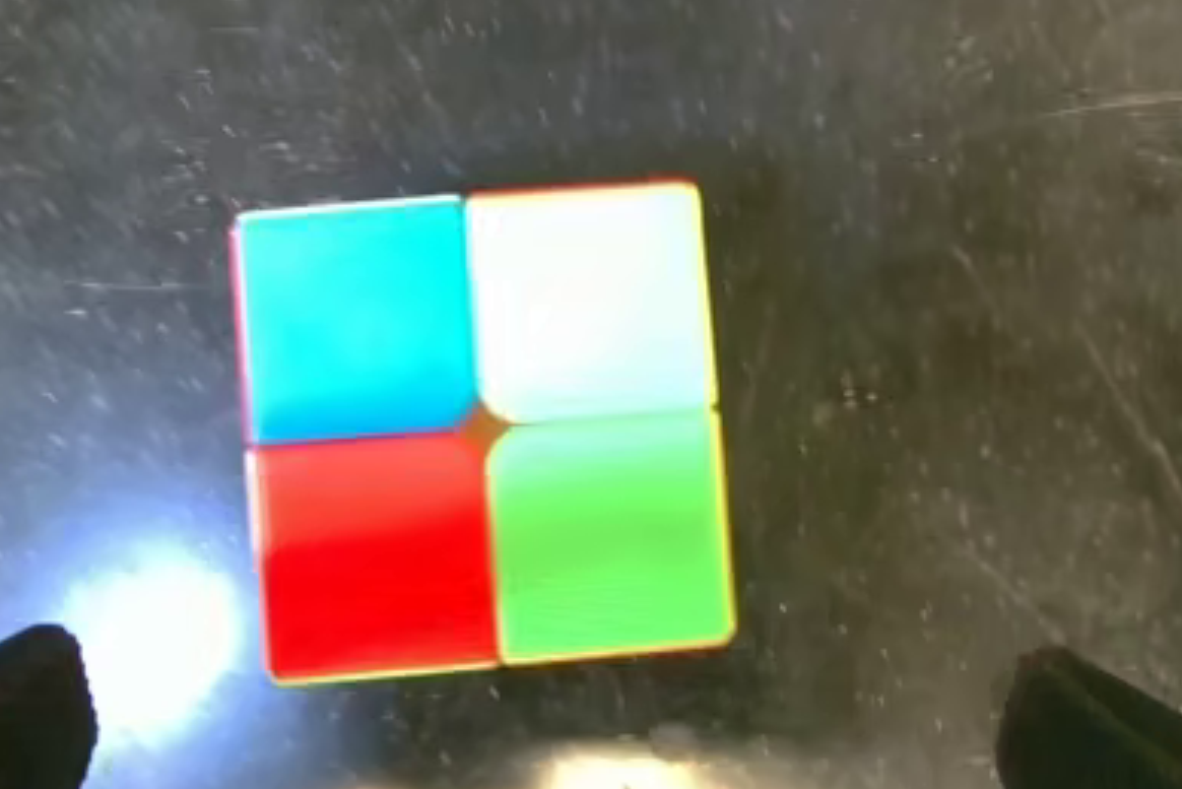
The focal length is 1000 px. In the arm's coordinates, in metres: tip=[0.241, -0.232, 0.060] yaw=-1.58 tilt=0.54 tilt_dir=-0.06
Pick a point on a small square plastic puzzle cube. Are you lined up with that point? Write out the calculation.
Small square plastic puzzle cube: at (485, 428)
Where the gripper would land: (547, 643)
Error right in the image: about -0.007 m
Error up in the image: about 0.022 m
Image right, in the arm's axes = (cos(yaw), sin(yaw)) = (cos(-1.58), sin(-1.58)) = (-0.009, -1.000)
Image up, in the arm's axes = (-sin(yaw), cos(yaw)) = (1.000, -0.009)
Move = error right * image right + error up * image up = -0.007 * (-0.009, -1.000) + 0.022 * (1.000, -0.009) = (0.022, 0.007) m
Target = tip + move = (0.241, -0.232) + (0.022, 0.007) = (0.263, -0.225) m
Length of the move = sqrt(0.022^2 + 0.007^2) = 0.023 m
Lined up (within 0.02 m)? 0.023 >= 0.02, so no
